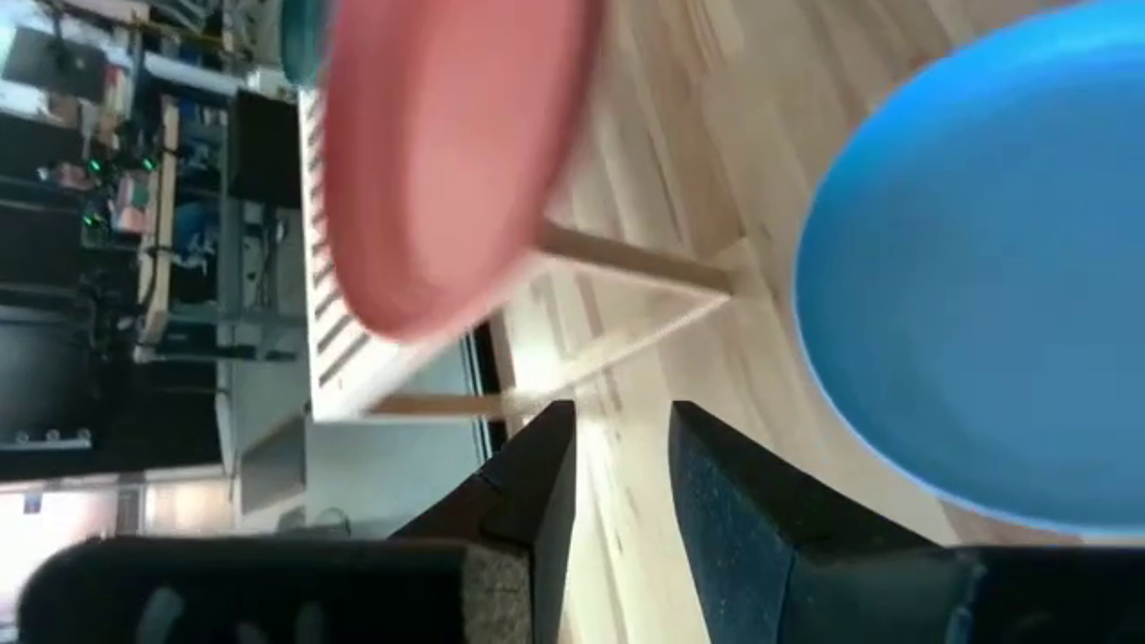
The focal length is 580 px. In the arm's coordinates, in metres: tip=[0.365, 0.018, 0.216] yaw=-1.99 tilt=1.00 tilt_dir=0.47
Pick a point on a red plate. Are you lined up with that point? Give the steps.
Red plate: pixel (458, 74)
Spot straight below the gripper: (990, 438)
Error right in the picture ~ -0.104 m
Error up in the picture ~ 0.141 m
Picture right, in the arm's axes = (cos(yaw), sin(yaw)) = (cos(-1.99), sin(-1.99)) = (-0.407, -0.913)
Picture up, in the arm's axes = (-sin(yaw), cos(yaw)) = (0.913, -0.407)
Move = error right * picture right + error up * picture up = -0.104 * (-0.407, -0.913) + 0.141 * (0.913, -0.407) = (0.171, 0.038) m
New position = tip + move = (0.365, 0.018) + (0.171, 0.038) = (0.536, 0.056) m
Distance to move = sqrt(0.171**2 + 0.038**2) = 0.175 m
Lined up (within 0.02 m)? 0.175 >= 0.02, so no
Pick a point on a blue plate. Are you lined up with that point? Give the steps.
Blue plate: pixel (972, 260)
Spot straight below the gripper: (990, 438)
Error right in the picture ~ 0.003 m
Error up in the picture ~ 0.079 m
Picture right, in the arm's axes = (cos(yaw), sin(yaw)) = (cos(-1.99), sin(-1.99)) = (-0.407, -0.913)
Picture up, in the arm's axes = (-sin(yaw), cos(yaw)) = (0.913, -0.407)
Move = error right * picture right + error up * picture up = 0.003 * (-0.407, -0.913) + 0.079 * (0.913, -0.407) = (0.071, -0.035) m
New position = tip + move = (0.365, 0.018) + (0.071, -0.035) = (0.436, -0.017) m
Distance to move = sqrt(0.071**2 + (-0.035)**2) = 0.079 m
Lined up (within 0.02 m)? 0.079 >= 0.02, so no
